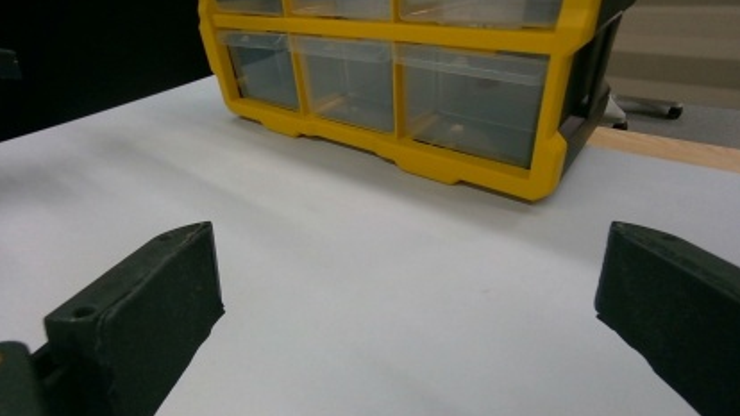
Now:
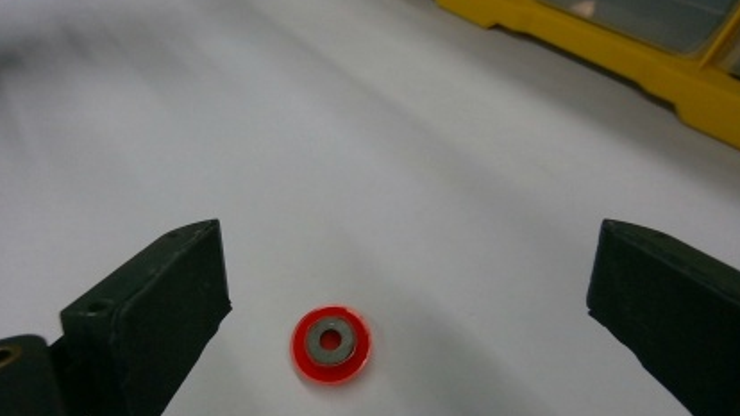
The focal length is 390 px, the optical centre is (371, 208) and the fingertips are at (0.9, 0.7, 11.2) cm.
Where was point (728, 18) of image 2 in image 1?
[393, 107]
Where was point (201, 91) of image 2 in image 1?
[86, 205]
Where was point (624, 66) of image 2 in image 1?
[365, 144]
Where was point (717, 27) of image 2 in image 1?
[392, 113]
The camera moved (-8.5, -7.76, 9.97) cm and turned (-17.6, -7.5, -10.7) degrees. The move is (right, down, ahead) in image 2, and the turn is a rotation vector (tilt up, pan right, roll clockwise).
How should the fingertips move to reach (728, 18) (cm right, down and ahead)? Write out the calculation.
Same point in image 1: (393, 107)
Lens distortion: small
With the camera's turn undone = (393, 107) rotated by (17.6, 7.5, 10.7) degrees = (486, -28)
Parallax in x = 486 - 728 = -242 px
Pixels from centre = 486 - 371 = 115 px
Depth = (focal length * move right - pixels from centre * move ahead) / parallax = (390 * (-8.5) - 115 * 9.97) / (-242) = (-3315 - 1146.55) / (-242) = -4461.55 / (-242) = 18.4 cm
Right of the camera = (x - centre x) * depth / focal length = (728 - 371) * 18.4 / 390 = 16.8 cm
Down from the camera = (y - centre y) * depth / focal length = (18 - 208) * 18.4 / 390 = -9.0 cm
Offset = (right, down, depth) - fingertips = (16.8, -9.0, 18.4) - (0.9, 0.7, 11.2) = (15.9, -9.7, 7.2) cm
Is that point where the fingertips would close? no
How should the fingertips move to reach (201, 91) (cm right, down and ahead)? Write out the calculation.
Same point in image 1: (86, 205)
Lens distortion: small
With the camera's turn undone = (86, 205) rotated by (17.6, 7.5, 10.7) degrees = (158, 38)
Parallax in y = 38 - 91 = -53 px
Pixels from centre = 38 - 208 = -170 px
Depth = (focal length * move down - pixels from centre * move ahead) / parallax = (390 * (-7.76) - (-170) * 9.97) / (-53) = (-3026.4 - (-1694.9)) / (-53) = -1331.5 / (-53) = 25.1 cm
Right of the camera = (x - centre x) * depth / focal length = (201 - 371) * 25.1 / 390 = -10.9 cm
Down from the camera = (y - centre y) * depth / focal length = (91 - 208) * 25.1 / 390 = -7.5 cm
Offset = (right, down, depth) - fingertips = (-10.9, -7.5, 25.1) - (0.9, 0.7, 11.2) = (-11.8, -8.2, 13.9) cm
Is that point where the fingertips would close? no
